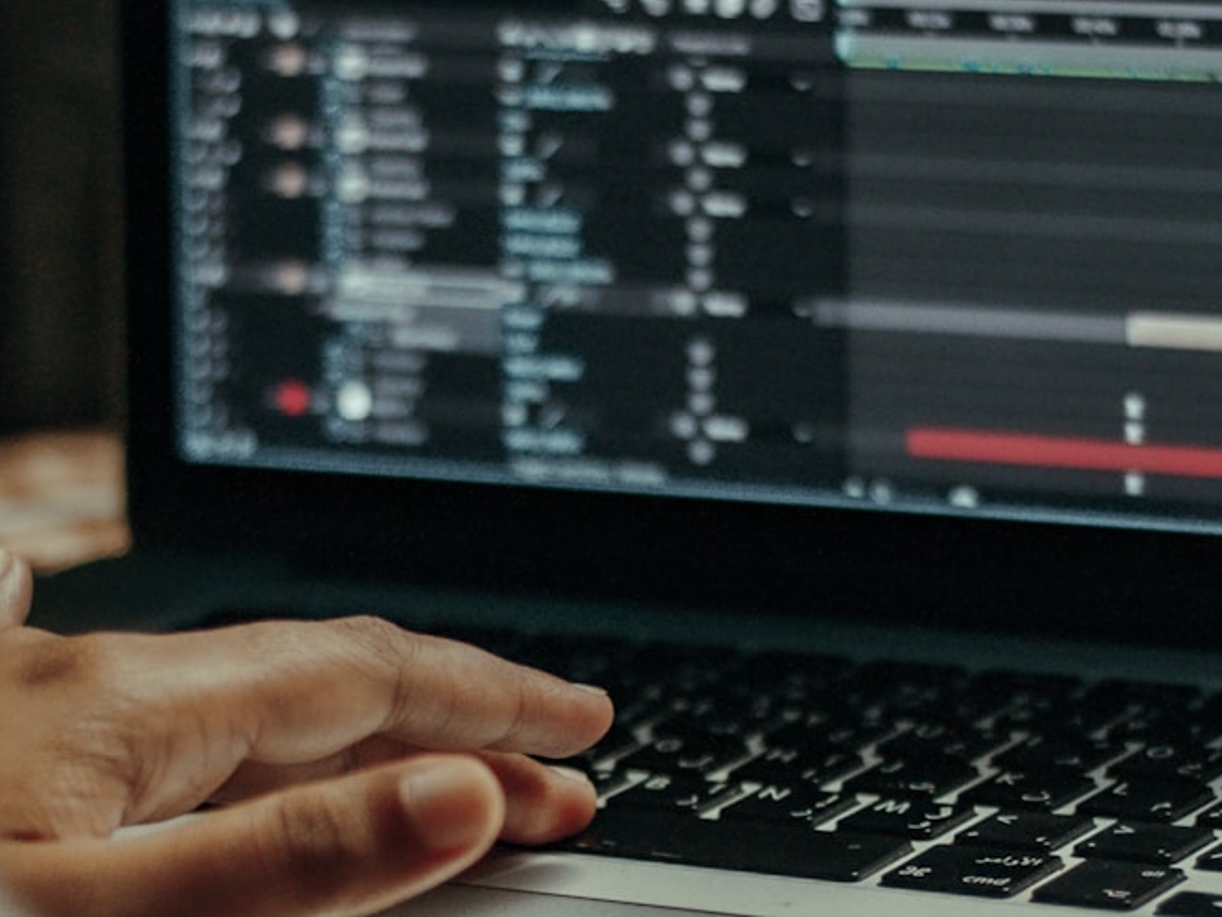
Measure longest side of the shift key at (x=738, y=846). [centimeters]
3.8 cm
Camera distance of the shift key at (x=738, y=846), in centimeters?
41.7 cm
